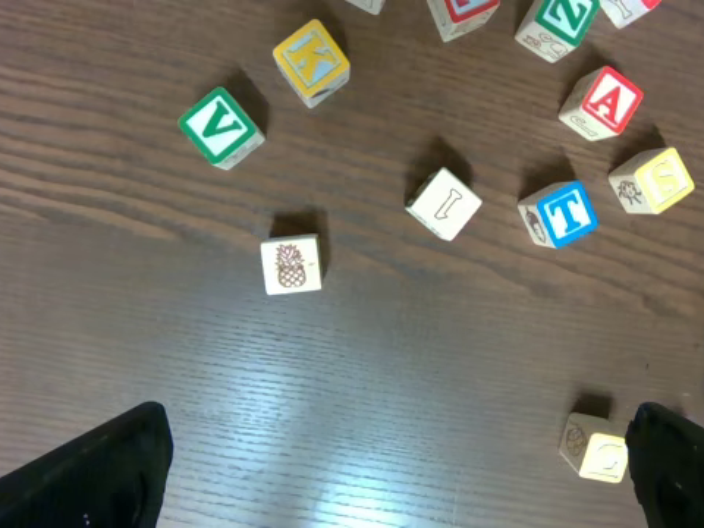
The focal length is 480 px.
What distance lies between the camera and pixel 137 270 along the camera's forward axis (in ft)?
0.96

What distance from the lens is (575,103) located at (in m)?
0.27

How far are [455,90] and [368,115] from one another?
55 millimetres

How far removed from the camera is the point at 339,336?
302 millimetres

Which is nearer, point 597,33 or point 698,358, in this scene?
point 597,33

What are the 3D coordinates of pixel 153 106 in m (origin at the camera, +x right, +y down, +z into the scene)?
(-0.113, -0.090, 0.283)

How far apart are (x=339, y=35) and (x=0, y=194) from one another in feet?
0.70

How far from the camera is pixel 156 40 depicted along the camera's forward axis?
10.97 inches

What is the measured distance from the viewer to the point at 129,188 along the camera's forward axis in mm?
288

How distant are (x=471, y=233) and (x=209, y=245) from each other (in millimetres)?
160

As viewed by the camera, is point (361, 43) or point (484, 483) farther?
point (484, 483)

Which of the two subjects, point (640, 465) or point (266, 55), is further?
point (266, 55)

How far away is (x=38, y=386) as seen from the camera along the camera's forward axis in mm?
300

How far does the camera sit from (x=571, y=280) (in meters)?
0.30

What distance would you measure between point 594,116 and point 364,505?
0.28 meters

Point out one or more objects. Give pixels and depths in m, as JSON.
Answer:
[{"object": "pineapple block", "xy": [291, 264], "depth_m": 0.265}, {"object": "yellow block", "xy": [597, 449], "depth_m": 0.283}]

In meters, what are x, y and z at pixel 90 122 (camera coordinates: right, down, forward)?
(-0.148, -0.080, 0.283)

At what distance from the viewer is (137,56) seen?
279 mm
